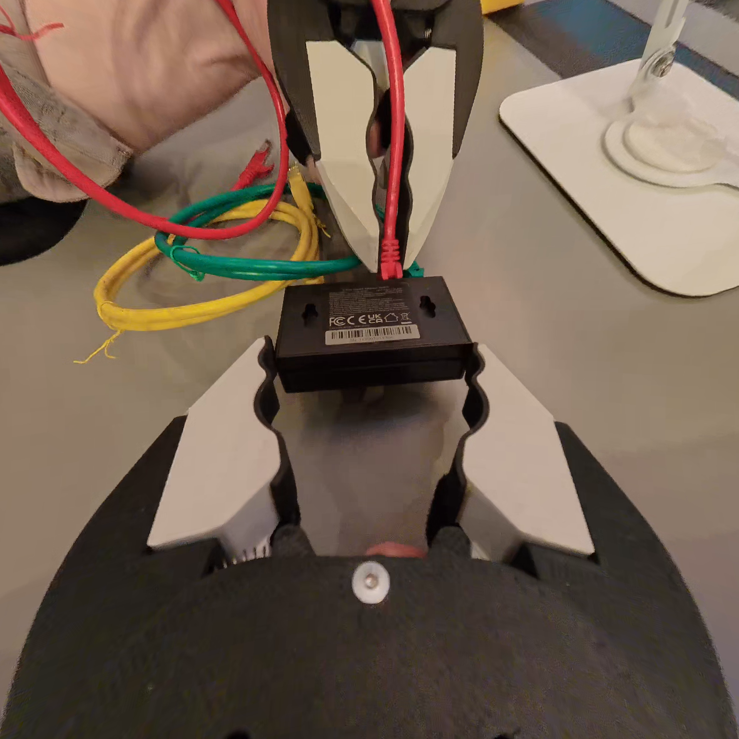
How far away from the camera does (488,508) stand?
0.214 feet

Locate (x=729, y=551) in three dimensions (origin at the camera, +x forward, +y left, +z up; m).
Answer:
(0.132, -0.154, -0.078)

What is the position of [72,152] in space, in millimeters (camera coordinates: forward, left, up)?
(192, 184, 134)

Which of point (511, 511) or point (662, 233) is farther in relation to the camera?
point (662, 233)

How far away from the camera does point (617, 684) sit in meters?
0.04

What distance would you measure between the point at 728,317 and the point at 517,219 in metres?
0.13

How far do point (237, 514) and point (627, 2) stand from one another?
22.44 inches

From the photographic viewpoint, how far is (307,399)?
0.18 m

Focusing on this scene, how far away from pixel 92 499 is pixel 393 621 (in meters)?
0.19

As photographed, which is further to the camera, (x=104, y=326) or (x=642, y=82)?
(x=642, y=82)

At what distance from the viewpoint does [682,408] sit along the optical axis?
0.517 ft

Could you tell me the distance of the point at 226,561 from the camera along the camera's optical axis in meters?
0.06

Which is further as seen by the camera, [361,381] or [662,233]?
[662,233]

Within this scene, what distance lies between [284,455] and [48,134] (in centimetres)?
25.6

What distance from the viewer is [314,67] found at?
5.01 inches

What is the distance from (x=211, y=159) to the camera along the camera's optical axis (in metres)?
0.27

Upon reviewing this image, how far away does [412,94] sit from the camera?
138mm
